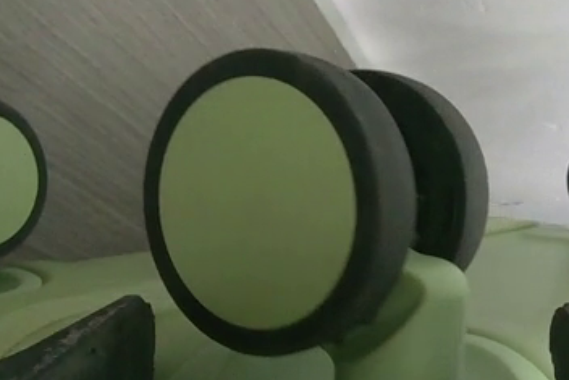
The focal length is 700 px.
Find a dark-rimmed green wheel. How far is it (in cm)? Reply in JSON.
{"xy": [278, 175], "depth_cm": 11.5}
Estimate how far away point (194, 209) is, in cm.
12.3
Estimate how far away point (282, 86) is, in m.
0.114
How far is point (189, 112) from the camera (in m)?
0.122
